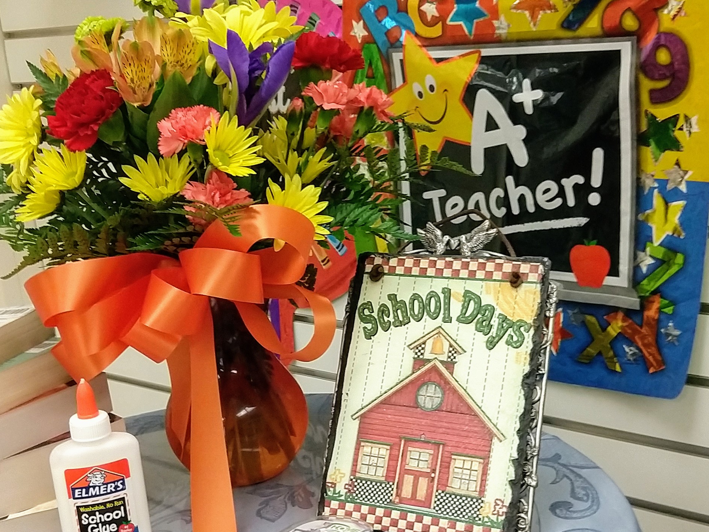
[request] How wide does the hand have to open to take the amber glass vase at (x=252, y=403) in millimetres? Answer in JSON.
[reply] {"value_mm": 115}
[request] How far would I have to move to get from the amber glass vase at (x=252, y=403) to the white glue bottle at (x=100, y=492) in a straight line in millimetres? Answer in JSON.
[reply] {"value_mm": 161}
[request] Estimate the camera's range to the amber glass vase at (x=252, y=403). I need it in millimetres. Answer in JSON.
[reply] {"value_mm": 1101}
